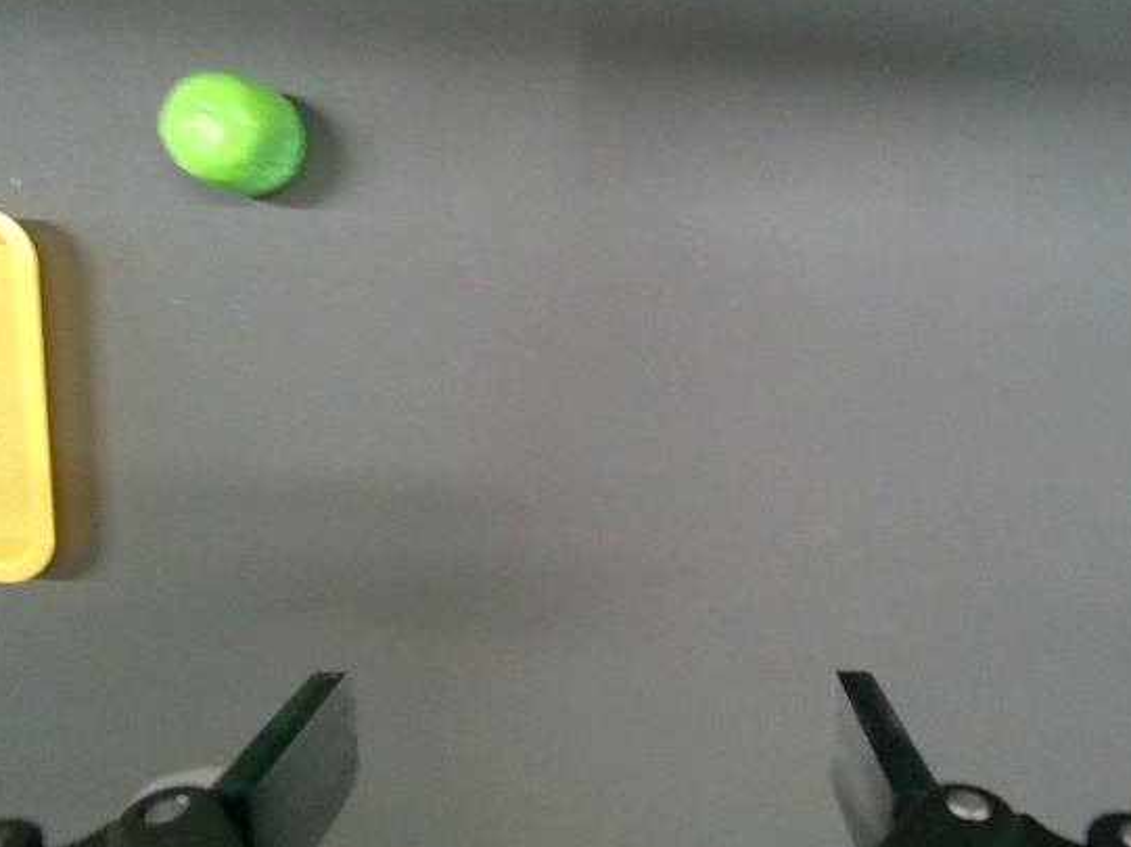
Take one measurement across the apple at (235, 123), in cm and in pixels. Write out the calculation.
Physical span: about 6.9 cm
Edges: (215, 184), (250, 79)
Apparent span = sqrt((250 - 215)^2 + (184 - 79)^2) = 111 px
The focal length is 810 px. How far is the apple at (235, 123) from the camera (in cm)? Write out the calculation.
Depth = focal length * physical span / apparent span = 810 * 6.9 / 111 = 50.4 cm
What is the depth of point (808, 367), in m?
0.57
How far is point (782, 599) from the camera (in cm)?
59.4
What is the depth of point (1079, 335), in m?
0.56
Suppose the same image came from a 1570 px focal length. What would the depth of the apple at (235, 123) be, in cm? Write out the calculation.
Depth = focal length * physical span / apparent span = 1570 * 6.9 / 111 = 97.6 cm
